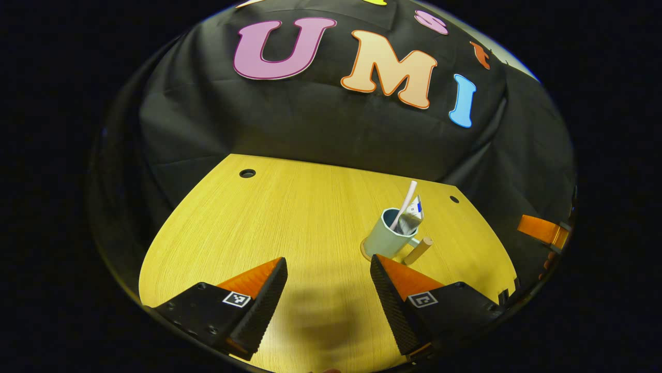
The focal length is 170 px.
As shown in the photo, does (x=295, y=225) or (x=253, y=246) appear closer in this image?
(x=253, y=246)

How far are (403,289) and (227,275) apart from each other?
0.936 ft

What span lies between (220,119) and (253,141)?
0.164 m

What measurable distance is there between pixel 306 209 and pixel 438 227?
0.405 m

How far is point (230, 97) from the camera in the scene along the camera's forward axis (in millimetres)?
395

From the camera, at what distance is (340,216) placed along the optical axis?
41.0 centimetres

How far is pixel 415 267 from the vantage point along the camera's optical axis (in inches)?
11.78

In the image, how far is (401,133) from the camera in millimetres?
549

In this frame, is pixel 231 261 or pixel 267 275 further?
pixel 231 261

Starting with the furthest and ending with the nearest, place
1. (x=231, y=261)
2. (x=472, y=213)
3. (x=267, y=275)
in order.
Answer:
(x=472, y=213), (x=231, y=261), (x=267, y=275)

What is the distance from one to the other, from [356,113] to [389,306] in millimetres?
559

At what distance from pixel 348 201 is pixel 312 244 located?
0.195m

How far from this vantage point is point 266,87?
1.305ft

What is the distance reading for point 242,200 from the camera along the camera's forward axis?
1.252 feet

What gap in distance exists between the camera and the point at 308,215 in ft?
1.286

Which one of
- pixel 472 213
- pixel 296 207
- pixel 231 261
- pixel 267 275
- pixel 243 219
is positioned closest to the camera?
pixel 267 275

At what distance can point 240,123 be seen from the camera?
1.535ft

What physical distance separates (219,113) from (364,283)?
0.704 m

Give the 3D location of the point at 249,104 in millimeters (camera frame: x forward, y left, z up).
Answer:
(428, 272, 318)

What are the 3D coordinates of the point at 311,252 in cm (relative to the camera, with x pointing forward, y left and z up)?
(30.4, 4.1, -14.0)

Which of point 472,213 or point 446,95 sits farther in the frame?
point 472,213

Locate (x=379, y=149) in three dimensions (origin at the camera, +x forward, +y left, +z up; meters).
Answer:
(0.595, -0.181, 0.173)

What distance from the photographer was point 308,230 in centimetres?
35.1
